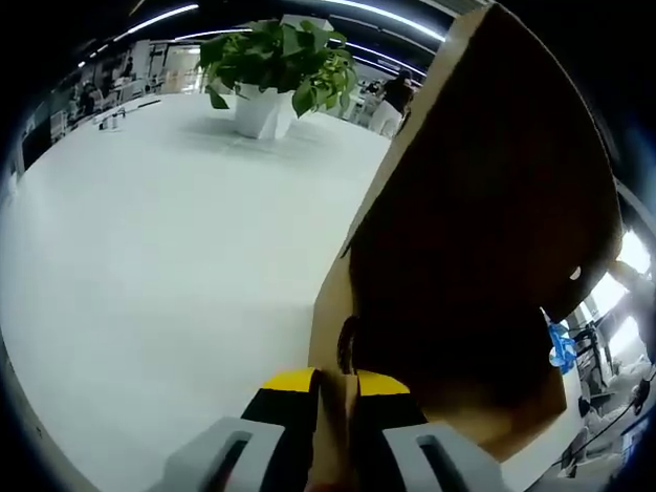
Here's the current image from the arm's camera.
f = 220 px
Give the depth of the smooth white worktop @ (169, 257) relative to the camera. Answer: ~18.3 cm
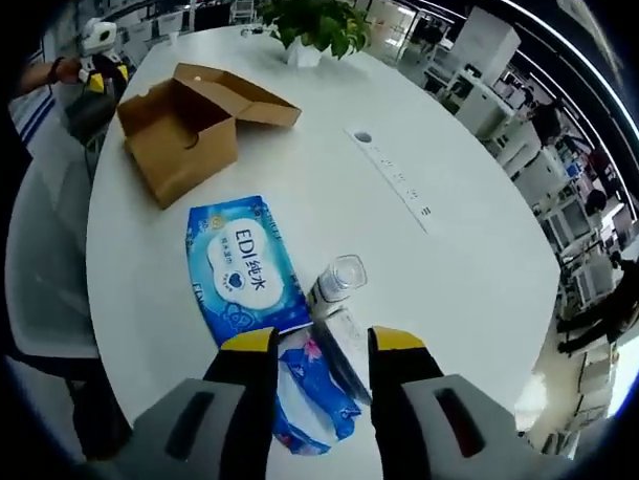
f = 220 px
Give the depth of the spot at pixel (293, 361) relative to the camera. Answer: ~19.1 cm
